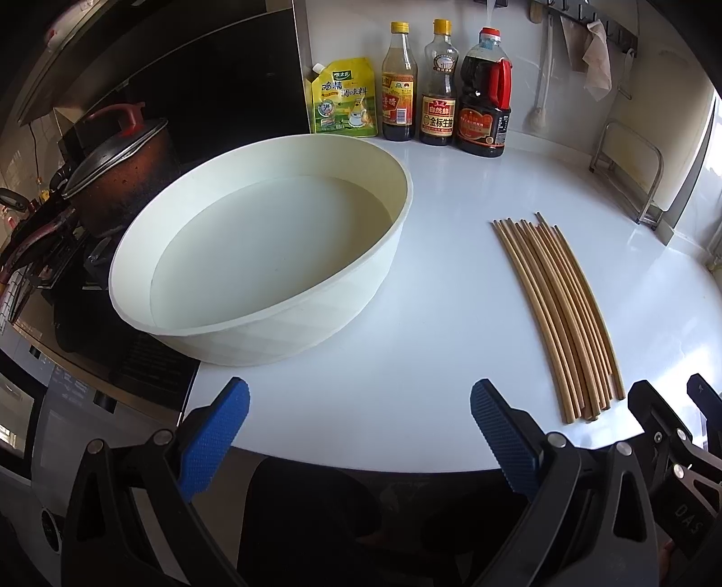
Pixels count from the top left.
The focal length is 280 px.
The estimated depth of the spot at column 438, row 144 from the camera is 0.449 metres.
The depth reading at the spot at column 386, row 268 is 0.200 metres.
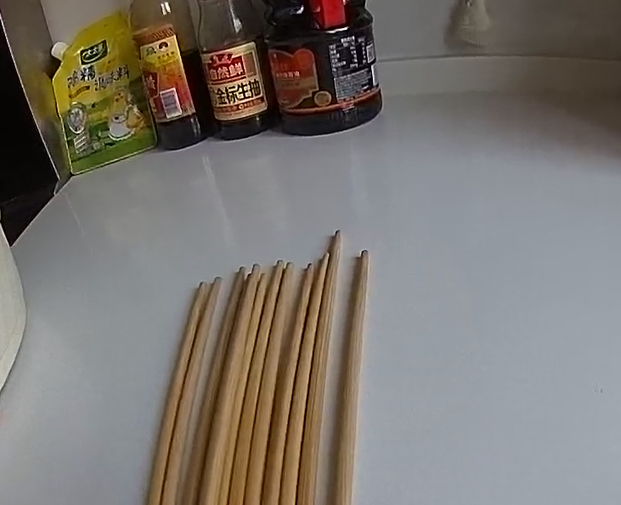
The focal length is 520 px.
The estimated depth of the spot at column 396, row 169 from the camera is 0.399 metres.
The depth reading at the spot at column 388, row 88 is 0.552 metres.
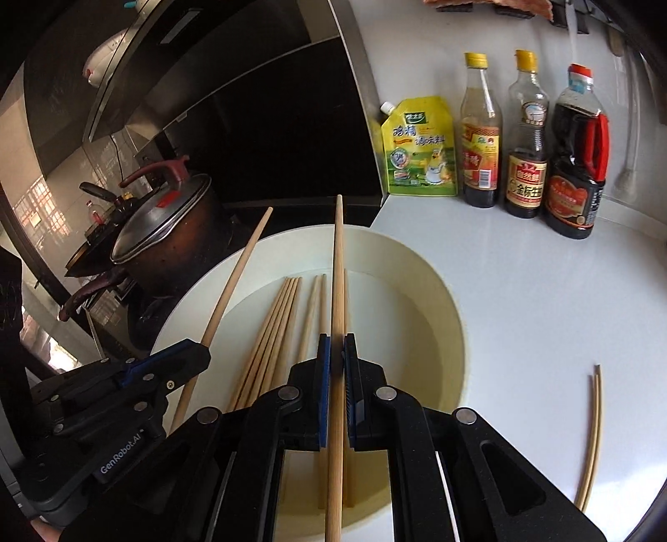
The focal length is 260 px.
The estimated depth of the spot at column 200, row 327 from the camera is 0.277 metres.
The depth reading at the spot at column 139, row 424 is 0.069 metres.
